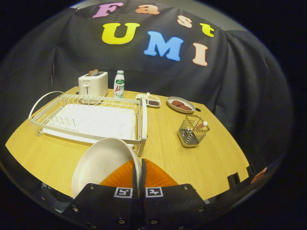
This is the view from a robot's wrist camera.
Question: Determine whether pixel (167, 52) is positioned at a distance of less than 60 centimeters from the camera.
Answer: nope

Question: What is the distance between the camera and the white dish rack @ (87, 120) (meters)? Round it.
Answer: I'd estimate 0.35 meters.

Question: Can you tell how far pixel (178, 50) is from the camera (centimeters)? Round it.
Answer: Approximately 76 centimeters.

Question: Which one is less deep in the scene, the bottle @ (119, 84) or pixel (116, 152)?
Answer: Pretty sure it's pixel (116, 152).

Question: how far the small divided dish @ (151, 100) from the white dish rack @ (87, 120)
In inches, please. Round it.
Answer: About 16 inches, straight-line.

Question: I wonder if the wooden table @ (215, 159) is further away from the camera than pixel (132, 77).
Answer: nope

